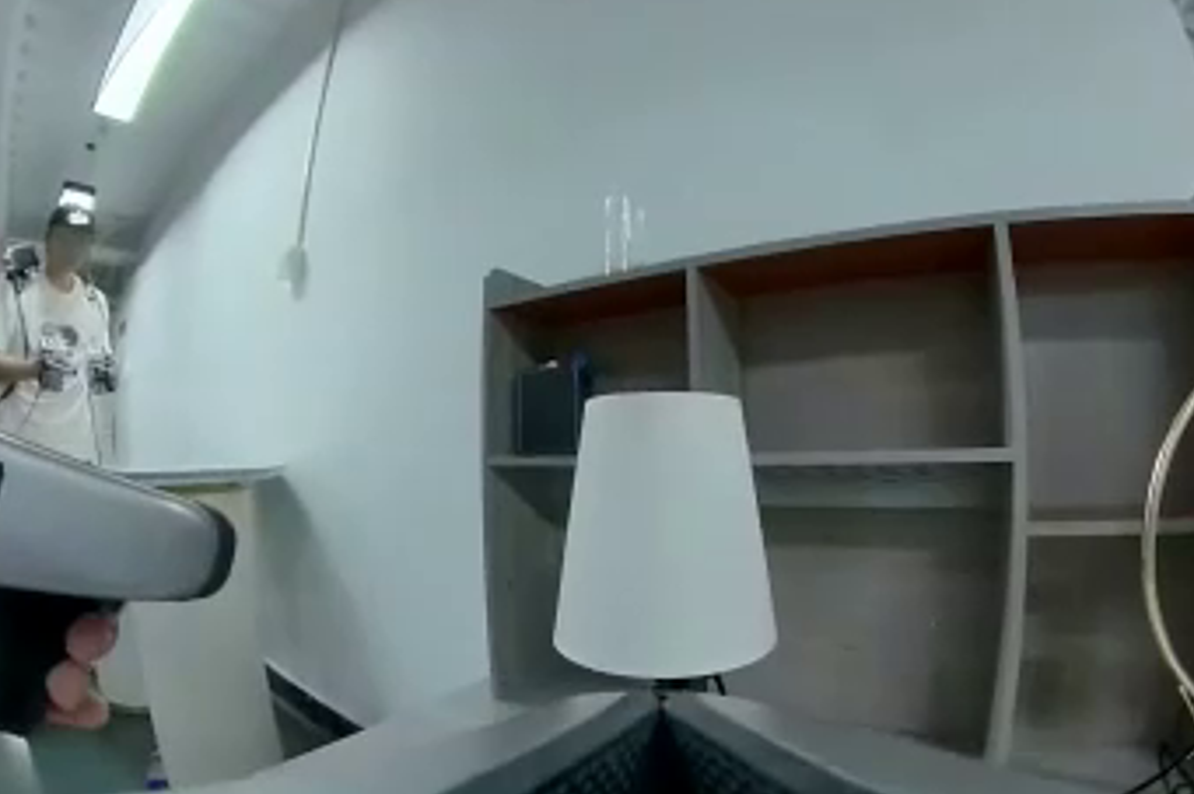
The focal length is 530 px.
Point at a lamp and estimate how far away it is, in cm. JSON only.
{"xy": [663, 543], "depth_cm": 30.9}
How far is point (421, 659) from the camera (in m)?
1.01
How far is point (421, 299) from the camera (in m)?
1.01
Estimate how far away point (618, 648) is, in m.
0.30
